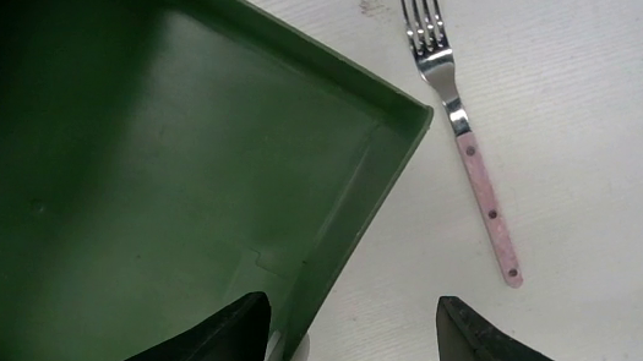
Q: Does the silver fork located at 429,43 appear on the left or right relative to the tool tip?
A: Right
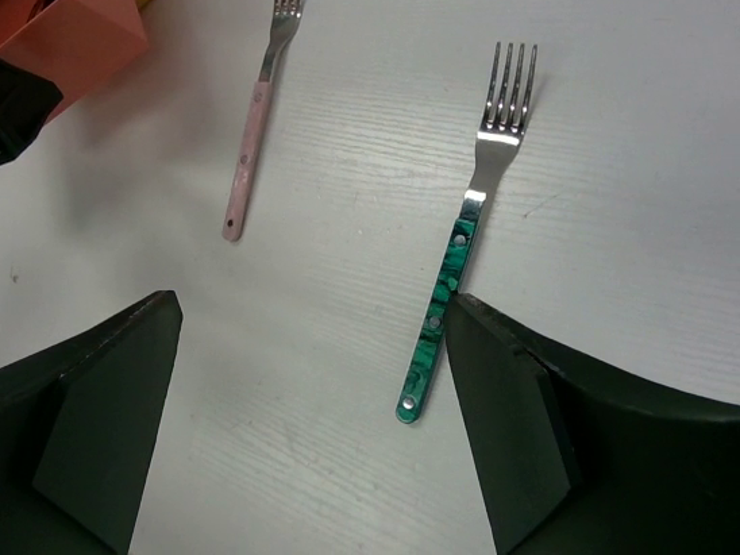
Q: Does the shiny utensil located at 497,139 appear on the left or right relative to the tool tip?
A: Right
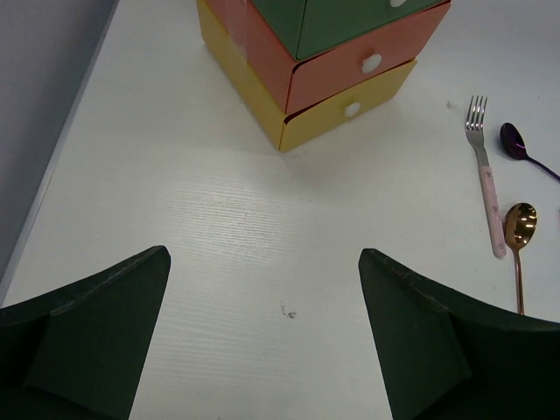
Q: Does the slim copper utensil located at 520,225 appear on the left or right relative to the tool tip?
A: Right
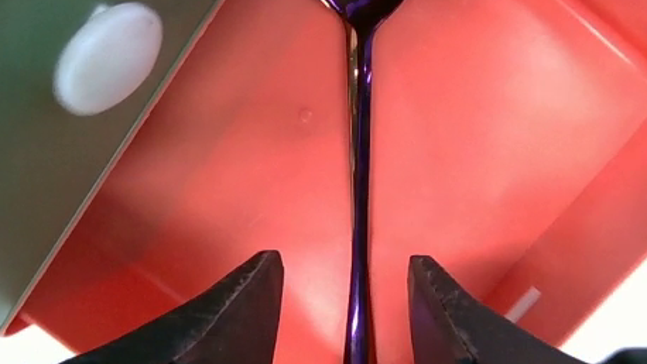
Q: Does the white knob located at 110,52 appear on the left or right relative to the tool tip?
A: Left
